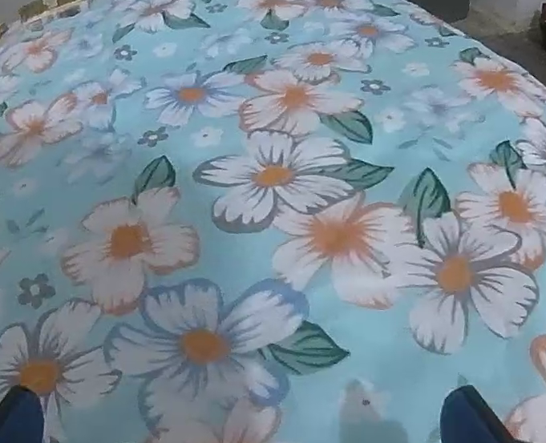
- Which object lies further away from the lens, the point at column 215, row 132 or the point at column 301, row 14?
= point at column 301, row 14
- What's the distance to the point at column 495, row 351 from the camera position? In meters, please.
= 0.16
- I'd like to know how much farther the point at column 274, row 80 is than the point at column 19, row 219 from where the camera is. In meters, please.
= 0.06
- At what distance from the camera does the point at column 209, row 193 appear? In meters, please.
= 0.22
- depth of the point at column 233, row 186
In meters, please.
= 0.23
